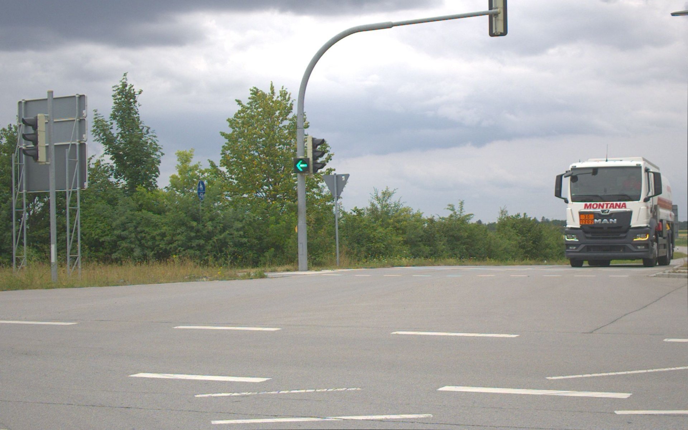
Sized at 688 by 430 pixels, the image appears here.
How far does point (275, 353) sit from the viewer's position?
12.3 m

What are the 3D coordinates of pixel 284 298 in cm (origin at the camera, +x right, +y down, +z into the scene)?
(-92, 140, 1970)

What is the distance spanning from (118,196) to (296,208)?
5.09 meters

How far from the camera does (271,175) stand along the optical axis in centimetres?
3654

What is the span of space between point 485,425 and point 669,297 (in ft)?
38.1

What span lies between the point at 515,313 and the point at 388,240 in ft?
77.0

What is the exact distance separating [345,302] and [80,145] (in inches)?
379

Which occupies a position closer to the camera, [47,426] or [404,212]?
[47,426]

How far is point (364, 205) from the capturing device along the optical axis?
40.5m

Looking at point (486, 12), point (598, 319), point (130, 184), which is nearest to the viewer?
point (598, 319)

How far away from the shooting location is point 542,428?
8171mm

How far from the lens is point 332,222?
36.7m

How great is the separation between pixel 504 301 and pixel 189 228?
54.1ft

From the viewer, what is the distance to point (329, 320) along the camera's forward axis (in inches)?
617

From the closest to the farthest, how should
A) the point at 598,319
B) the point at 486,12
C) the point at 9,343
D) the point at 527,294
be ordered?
1. the point at 9,343
2. the point at 598,319
3. the point at 527,294
4. the point at 486,12

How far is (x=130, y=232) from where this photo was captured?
110 ft

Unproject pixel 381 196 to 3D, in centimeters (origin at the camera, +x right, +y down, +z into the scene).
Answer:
(151, -52, 4649)

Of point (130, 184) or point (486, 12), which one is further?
point (130, 184)

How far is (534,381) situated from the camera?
1013 cm

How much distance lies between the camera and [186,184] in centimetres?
3511

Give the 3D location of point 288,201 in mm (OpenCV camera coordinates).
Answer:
(-1601, -285, 36773)

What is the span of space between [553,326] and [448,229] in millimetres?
36542
